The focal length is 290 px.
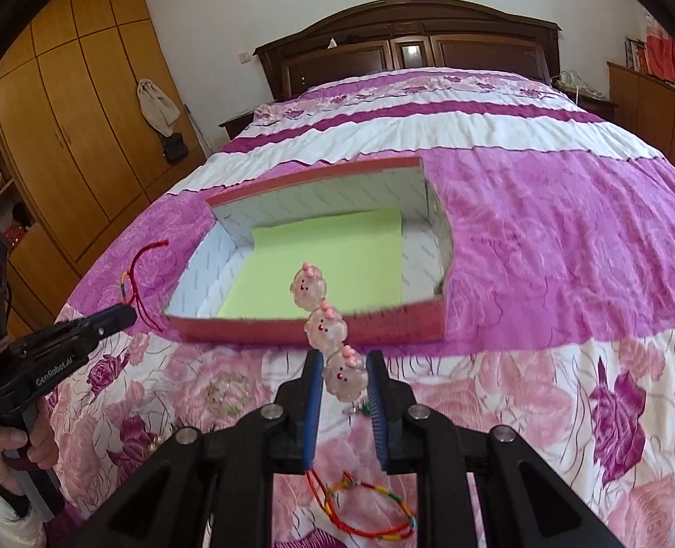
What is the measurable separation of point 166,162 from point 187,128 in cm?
39.0

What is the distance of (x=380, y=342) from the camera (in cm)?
21.0

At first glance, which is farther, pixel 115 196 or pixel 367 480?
pixel 115 196

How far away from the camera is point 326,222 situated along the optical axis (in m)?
0.334

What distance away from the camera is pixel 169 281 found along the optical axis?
37.9 centimetres

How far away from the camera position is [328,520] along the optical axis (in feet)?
0.405

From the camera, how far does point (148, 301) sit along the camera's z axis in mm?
355

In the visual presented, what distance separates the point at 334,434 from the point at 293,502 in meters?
0.057

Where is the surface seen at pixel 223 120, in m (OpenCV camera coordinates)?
(-0.952, -1.289, 1.991)

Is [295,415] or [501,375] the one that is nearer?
[295,415]

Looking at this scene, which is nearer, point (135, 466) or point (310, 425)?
point (310, 425)

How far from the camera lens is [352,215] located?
32.2 centimetres

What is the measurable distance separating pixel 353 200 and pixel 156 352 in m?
0.287

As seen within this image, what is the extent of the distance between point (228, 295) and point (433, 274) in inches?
8.91

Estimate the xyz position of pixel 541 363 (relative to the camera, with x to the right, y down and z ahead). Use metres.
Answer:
(0.144, 0.061, 0.155)

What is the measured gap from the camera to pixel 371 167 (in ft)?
0.881

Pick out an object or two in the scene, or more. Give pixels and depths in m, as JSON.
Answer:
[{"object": "beads", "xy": [326, 327], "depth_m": 0.118}, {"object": "headboard", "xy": [407, 54], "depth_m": 1.304}]

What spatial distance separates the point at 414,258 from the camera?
0.272m
